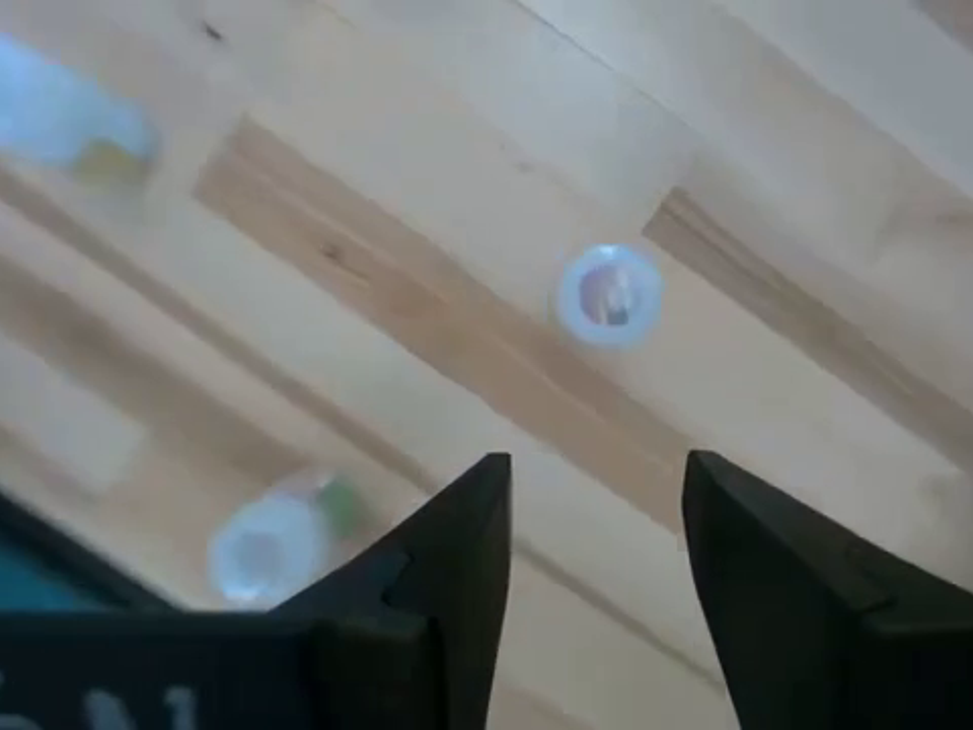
How big is the sideways gap from the hand to the small translucent bluish-white medicine bottle, and which way in millimeters? 17 mm right, more or less.
How far must the end effector move forward until its tips are level with the small translucent bluish-white medicine bottle in millimeters? The small translucent bluish-white medicine bottle is 162 mm ahead.
